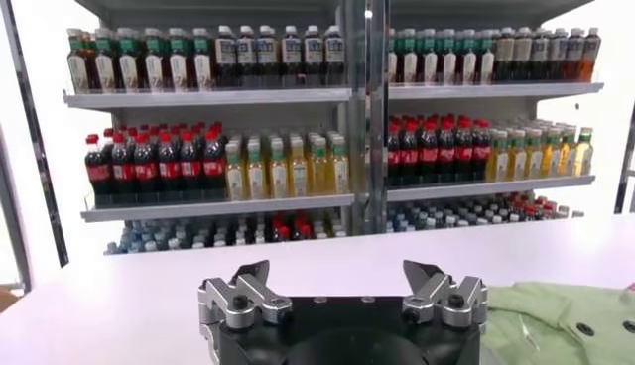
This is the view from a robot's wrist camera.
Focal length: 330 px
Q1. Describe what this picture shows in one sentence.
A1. A robot gripper faces a white tabletop with a green garment on its right side, with shelves full of bottled drinks behind it.

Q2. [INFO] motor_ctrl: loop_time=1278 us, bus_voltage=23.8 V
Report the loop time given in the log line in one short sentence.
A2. The loop time is 1278 us.

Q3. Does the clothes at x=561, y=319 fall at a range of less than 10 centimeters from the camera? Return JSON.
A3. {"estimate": false}

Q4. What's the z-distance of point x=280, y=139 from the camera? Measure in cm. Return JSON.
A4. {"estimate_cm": 114.7}

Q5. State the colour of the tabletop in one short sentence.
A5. The tabletop is white.

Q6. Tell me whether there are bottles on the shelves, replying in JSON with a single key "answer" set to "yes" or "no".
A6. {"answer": "yes"}

